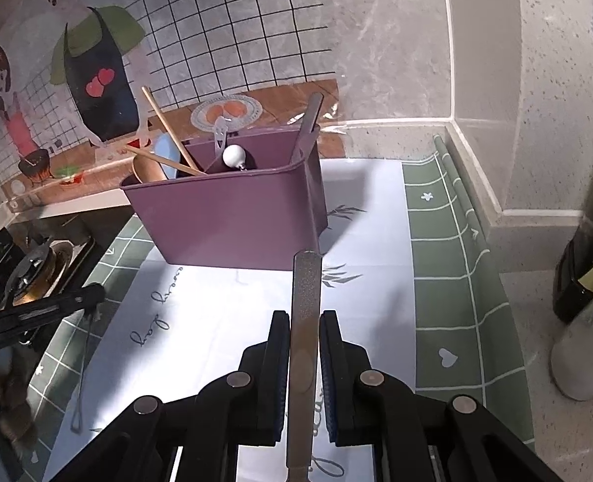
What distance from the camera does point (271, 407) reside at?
0.071 meters

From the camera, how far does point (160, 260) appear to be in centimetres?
33.3

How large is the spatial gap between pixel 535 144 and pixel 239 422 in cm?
23.4

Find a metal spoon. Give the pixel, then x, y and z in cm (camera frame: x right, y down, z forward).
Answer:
(300, 381), at (0.1, 4.9, 9.9)

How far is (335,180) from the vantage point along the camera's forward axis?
0.378 meters

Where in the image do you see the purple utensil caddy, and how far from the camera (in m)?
(231, 218), 0.249 m

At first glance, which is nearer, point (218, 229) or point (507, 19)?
point (507, 19)

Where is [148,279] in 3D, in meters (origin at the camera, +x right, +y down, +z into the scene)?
(-0.168, 0.043, 0.313)

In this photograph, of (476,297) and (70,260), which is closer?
(476,297)

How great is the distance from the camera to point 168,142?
0.294 m

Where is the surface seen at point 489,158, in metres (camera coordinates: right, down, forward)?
(0.170, -0.073, 0.222)

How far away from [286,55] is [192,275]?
28.7 centimetres

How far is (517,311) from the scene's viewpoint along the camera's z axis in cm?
19.3

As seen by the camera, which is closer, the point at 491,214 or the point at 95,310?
the point at 491,214

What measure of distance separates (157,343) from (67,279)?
22.1 centimetres

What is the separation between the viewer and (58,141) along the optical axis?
499mm

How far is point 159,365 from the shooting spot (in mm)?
229

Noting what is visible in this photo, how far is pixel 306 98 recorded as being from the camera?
370 mm

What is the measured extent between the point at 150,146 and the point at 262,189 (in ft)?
1.192
